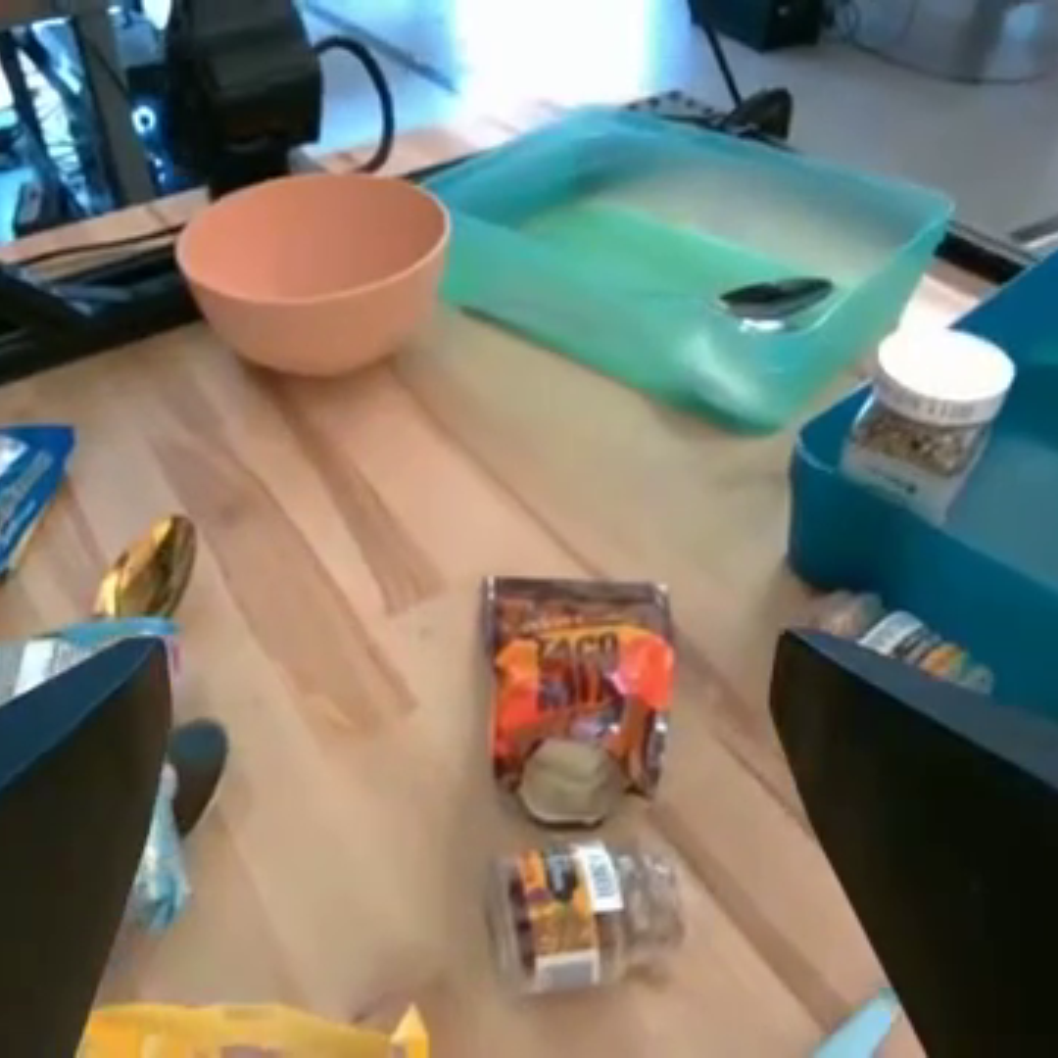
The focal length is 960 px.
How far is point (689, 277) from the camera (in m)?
0.60
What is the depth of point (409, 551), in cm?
44.3
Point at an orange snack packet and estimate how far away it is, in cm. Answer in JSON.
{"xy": [580, 650], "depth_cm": 37.3}
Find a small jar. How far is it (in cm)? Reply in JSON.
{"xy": [947, 371], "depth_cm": 33.6}
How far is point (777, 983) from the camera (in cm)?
29.5
